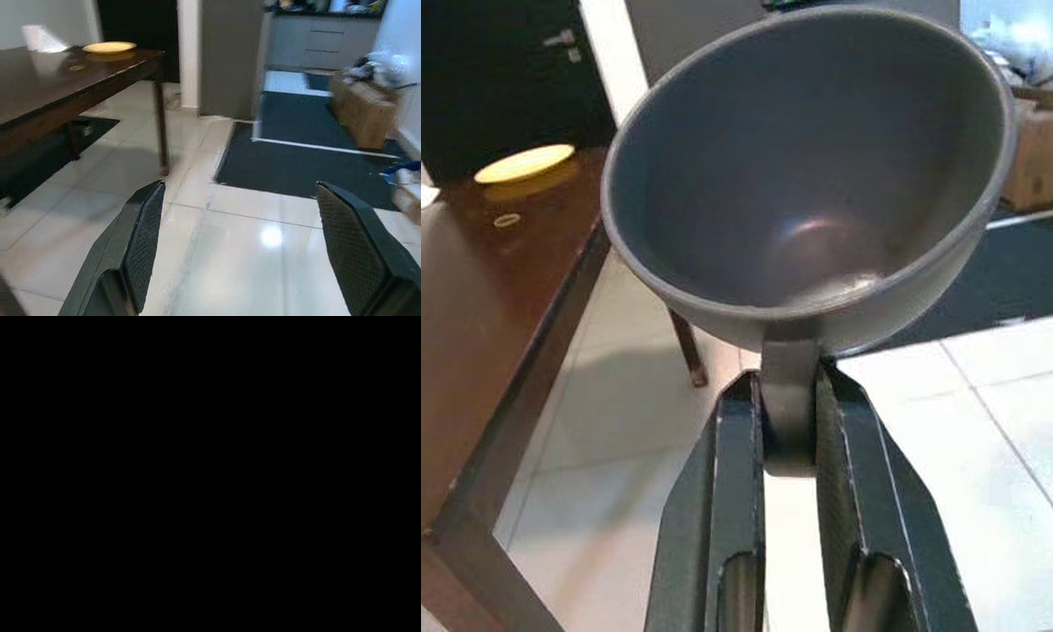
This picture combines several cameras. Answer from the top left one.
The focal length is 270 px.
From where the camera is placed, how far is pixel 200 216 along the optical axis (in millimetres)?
1173

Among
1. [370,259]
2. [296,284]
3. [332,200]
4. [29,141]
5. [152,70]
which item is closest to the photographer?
[370,259]

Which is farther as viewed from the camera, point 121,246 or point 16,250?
point 16,250

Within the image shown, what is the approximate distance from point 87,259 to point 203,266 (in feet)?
3.136

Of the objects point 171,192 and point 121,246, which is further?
point 171,192

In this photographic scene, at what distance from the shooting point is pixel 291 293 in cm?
87.4

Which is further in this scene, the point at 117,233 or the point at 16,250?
the point at 16,250

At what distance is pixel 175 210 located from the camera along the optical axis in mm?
1208

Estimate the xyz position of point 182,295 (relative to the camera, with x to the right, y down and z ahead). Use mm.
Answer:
(-90, 455, 858)

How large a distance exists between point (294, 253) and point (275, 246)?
0.246ft

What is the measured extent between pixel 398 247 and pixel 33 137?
27.47 inches

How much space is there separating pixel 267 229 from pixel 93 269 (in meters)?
1.119

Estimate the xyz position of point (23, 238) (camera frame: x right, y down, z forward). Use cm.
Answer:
(-74.5, 33.7, 106.6)

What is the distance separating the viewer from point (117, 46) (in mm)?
1173

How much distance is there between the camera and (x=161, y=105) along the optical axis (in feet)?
4.128

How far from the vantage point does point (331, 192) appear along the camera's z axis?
3.86 inches

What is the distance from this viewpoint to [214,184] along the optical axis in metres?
1.381

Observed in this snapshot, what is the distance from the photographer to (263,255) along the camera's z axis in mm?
1001

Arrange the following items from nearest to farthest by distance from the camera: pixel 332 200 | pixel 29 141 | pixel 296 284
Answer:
pixel 332 200, pixel 29 141, pixel 296 284

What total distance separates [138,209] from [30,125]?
625 mm

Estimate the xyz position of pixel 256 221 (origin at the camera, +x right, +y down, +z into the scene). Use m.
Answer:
(0.198, 0.288, 1.160)

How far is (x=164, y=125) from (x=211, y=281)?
2.420ft

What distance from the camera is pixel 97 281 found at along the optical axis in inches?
2.50
